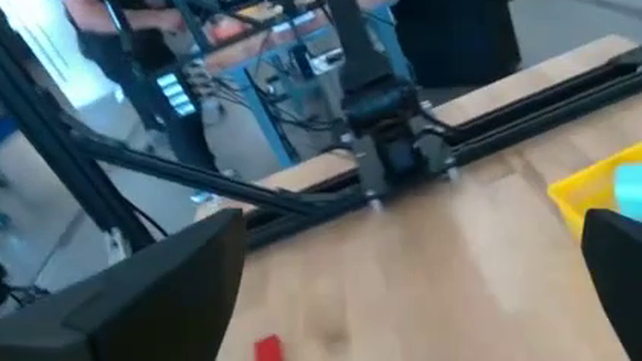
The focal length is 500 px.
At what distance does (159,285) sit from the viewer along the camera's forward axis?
0.08 meters

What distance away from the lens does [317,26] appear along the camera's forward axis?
5.782 feet

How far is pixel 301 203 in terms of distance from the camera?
0.65 meters

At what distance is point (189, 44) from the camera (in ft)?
6.61

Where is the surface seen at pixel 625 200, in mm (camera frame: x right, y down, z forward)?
(258, 17, 389)

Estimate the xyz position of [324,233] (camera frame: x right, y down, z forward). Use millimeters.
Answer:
(6, 68, 640)

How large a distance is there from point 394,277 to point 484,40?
2.16 metres

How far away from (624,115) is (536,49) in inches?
93.33

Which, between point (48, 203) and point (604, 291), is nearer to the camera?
point (604, 291)

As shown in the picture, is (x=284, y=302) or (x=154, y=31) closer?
(x=284, y=302)

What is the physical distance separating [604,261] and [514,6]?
376.8 centimetres

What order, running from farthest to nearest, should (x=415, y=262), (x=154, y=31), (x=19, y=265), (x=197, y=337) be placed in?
(x=19, y=265), (x=154, y=31), (x=415, y=262), (x=197, y=337)

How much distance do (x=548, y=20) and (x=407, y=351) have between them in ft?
10.09

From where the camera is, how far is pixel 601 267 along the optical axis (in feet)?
0.32

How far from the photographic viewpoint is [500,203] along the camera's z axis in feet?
1.77

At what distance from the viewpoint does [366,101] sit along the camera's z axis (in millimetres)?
596

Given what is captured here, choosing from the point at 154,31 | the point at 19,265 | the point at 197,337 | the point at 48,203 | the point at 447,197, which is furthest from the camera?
the point at 48,203

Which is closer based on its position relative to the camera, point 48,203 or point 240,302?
point 240,302

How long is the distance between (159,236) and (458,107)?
482 millimetres

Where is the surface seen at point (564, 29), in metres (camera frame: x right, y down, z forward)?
(1.456, -0.899, 2.738)

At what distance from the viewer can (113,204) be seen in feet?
2.08

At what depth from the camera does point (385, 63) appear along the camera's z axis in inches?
23.08

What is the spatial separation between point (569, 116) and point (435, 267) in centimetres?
28.5
